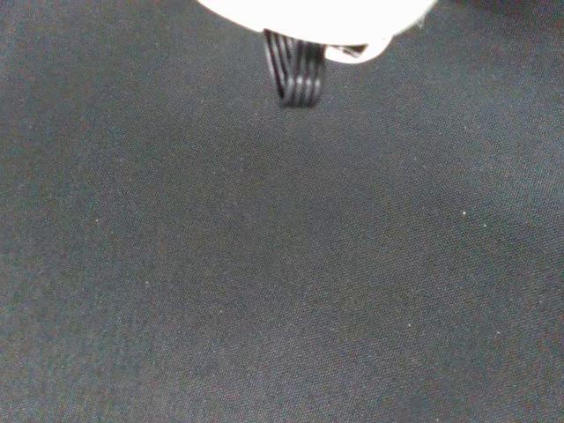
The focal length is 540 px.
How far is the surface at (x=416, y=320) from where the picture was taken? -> around 0.175 m
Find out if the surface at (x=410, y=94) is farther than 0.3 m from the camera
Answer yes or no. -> no
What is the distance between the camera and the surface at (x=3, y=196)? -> around 0.200 m
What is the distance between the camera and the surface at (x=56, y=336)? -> around 0.188 m
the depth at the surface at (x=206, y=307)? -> around 0.184 m
